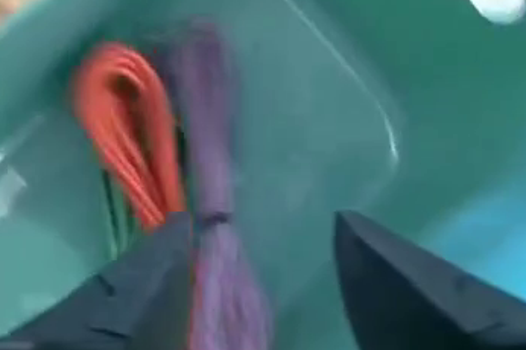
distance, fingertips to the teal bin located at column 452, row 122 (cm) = 16.3
